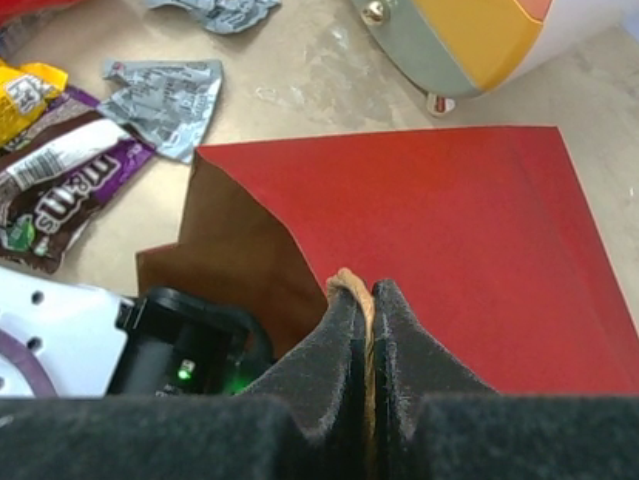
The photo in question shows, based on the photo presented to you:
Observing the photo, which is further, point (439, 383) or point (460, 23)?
point (460, 23)

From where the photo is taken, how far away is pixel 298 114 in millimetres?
501

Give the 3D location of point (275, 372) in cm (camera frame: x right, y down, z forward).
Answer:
(-0.6, 1.9, 9.0)

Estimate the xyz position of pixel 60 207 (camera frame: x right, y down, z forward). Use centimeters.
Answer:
(-17.4, -2.2, 42.4)

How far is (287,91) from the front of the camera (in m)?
0.506

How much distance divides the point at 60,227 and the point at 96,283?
0.045 meters

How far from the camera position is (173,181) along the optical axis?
47.0cm

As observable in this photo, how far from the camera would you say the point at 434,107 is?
0.509 metres

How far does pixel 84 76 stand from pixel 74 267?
0.154 m

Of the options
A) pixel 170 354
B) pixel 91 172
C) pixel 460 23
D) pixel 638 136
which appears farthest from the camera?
pixel 638 136

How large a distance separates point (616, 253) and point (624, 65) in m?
0.200

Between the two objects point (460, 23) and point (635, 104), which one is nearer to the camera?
point (460, 23)

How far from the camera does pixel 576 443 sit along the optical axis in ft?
0.105

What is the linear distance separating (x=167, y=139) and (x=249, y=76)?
88mm

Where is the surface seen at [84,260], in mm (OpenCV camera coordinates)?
(-166, 14, 444)

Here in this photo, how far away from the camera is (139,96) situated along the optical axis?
1.476 ft

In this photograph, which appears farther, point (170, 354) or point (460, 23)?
point (460, 23)

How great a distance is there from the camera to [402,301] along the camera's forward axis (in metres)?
0.127

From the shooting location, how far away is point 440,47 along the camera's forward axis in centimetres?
43.1

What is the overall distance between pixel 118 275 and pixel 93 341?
0.631ft

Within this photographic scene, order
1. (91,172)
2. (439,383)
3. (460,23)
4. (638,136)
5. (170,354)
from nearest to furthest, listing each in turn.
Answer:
(439,383), (170,354), (460,23), (91,172), (638,136)

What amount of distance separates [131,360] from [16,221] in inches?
7.62

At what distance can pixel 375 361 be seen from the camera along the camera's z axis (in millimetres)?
96
